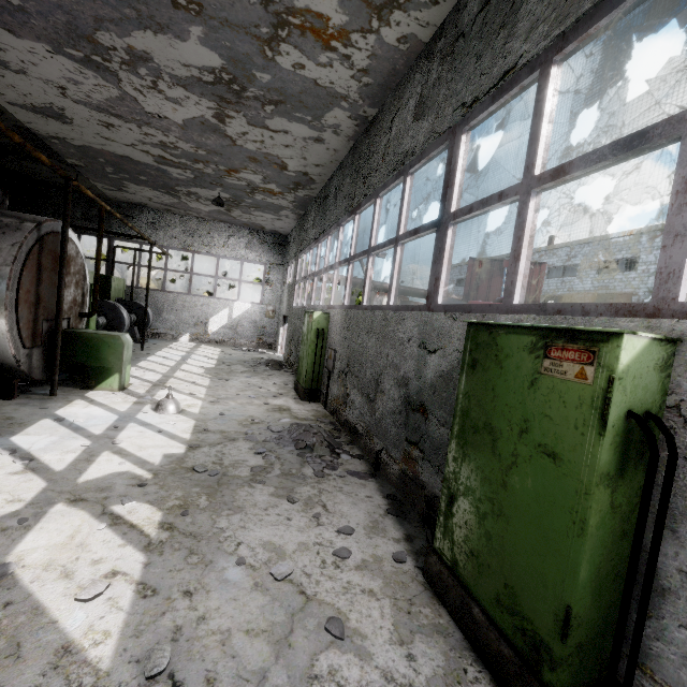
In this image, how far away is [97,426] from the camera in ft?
19.3

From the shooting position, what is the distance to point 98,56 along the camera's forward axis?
6832mm

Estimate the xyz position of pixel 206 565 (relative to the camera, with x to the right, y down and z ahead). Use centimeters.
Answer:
(-124, 200, 310)

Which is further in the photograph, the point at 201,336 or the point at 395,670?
the point at 201,336

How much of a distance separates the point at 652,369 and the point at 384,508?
3423mm

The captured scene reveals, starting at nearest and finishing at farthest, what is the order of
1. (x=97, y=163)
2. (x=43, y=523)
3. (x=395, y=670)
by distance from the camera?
(x=395, y=670)
(x=43, y=523)
(x=97, y=163)

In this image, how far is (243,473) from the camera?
4.88 meters

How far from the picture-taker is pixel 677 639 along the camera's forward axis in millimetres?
1872

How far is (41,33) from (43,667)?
966 centimetres

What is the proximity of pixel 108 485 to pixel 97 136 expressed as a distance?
11.2 meters

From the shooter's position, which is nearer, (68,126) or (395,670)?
(395,670)

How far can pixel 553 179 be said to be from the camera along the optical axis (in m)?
2.99

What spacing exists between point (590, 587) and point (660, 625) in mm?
414

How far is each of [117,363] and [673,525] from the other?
31.0 ft

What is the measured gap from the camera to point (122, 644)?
231cm

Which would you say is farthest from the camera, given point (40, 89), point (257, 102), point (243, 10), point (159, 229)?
point (159, 229)

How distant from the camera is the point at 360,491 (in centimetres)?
482

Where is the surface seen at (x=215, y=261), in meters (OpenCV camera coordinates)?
(-9.45, -6.05, 25.30)

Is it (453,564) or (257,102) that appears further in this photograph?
(257,102)

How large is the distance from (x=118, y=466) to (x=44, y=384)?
16.5 feet

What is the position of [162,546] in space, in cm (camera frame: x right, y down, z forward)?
(-171, 193, 326)

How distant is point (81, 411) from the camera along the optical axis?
6.48m

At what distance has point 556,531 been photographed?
210cm
